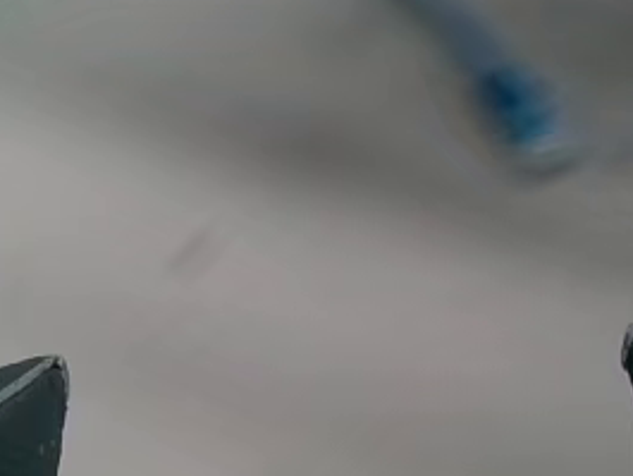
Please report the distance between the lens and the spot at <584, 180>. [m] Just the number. 0.225
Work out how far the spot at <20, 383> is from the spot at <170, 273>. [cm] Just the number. 10.5
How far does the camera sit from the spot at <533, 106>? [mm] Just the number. 244
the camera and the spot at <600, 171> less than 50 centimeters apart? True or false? True
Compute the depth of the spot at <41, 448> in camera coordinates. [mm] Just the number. 91
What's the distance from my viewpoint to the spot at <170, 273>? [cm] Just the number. 19.2
